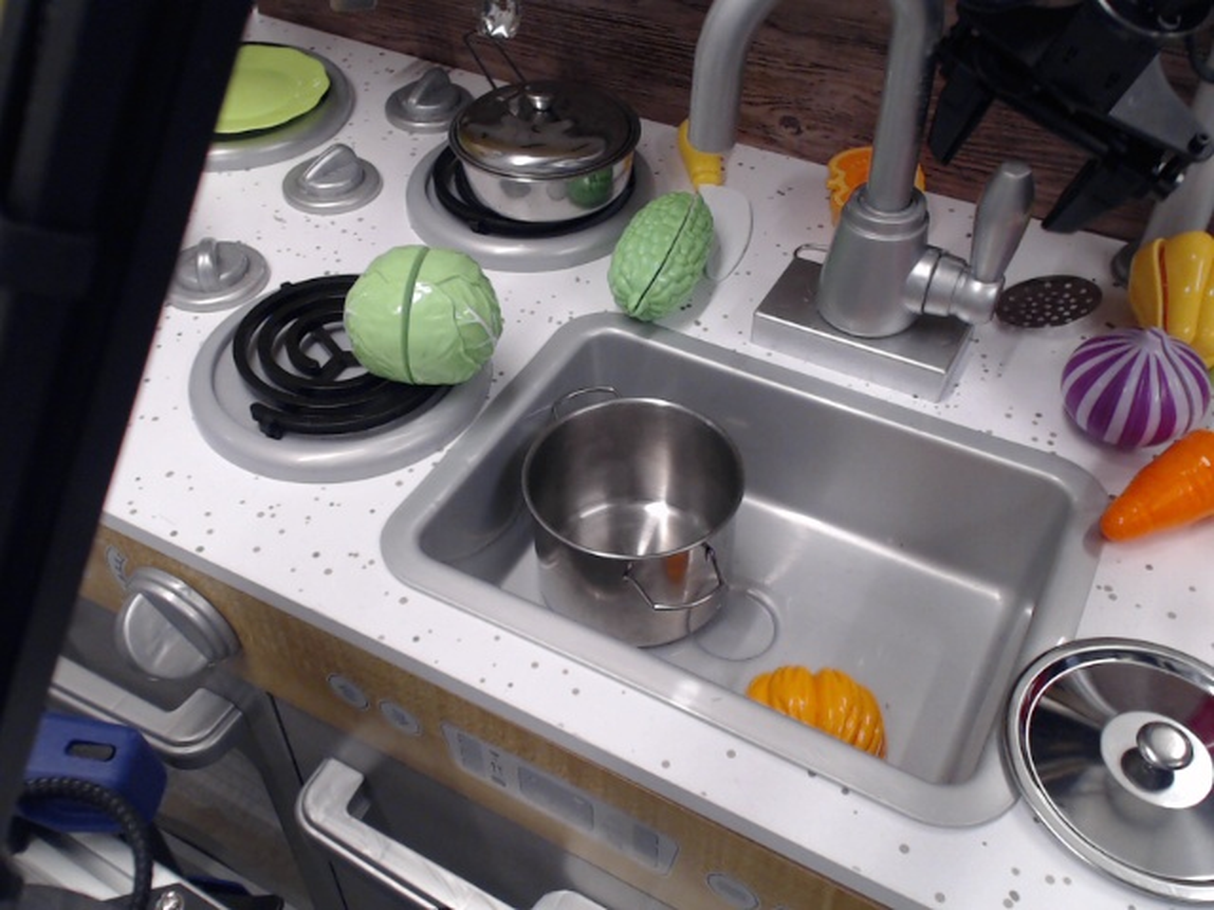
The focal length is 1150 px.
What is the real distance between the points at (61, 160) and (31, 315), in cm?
2.1
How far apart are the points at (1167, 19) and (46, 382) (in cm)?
35.4
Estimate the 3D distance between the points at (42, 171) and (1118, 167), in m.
0.393
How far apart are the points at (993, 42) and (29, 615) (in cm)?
37.8
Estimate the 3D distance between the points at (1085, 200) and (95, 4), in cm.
40.1
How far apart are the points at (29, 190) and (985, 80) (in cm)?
38.0
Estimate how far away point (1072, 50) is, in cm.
39.5
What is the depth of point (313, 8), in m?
0.141
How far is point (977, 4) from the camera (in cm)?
42.5
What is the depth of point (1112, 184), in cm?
43.2
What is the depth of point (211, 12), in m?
0.142
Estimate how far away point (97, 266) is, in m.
0.151
